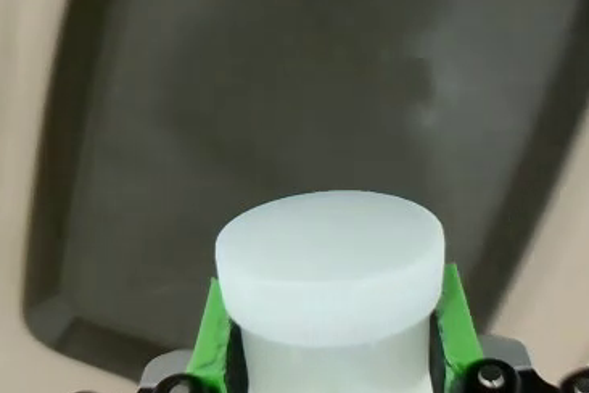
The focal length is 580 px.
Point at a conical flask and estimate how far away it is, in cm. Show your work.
Pixel: (329, 260)
Edge pixels: (246, 359), (426, 357)
Size in pixels = √((426 - 246)² + (359 - 357)²) = 180 px
Physical size ≈ 4.1 cm
Depth = focal length × physical size / size in pixels = 580 × 4.1 / 180 = 13.2 cm
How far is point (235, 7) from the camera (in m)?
0.31
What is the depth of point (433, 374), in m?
0.13
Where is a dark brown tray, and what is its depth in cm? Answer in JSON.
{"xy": [345, 49], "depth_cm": 31.9}
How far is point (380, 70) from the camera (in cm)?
32.3
